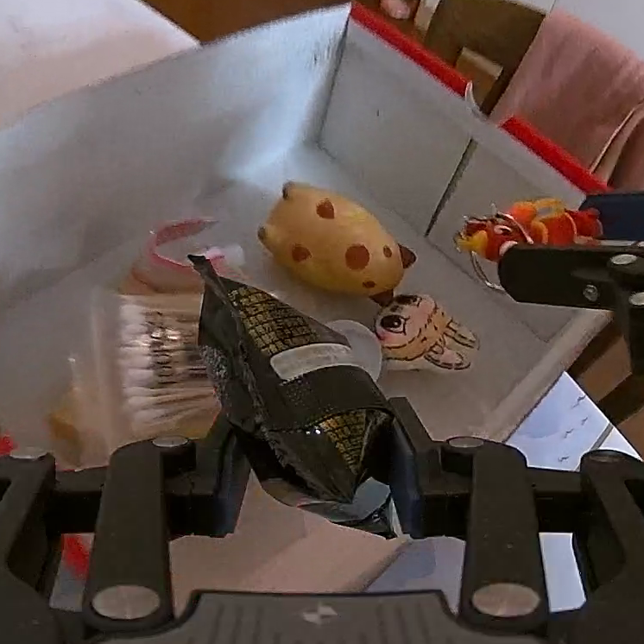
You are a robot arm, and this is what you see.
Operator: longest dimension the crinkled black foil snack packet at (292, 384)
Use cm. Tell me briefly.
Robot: I'd put the crinkled black foil snack packet at (292, 384) at 4.4 cm.
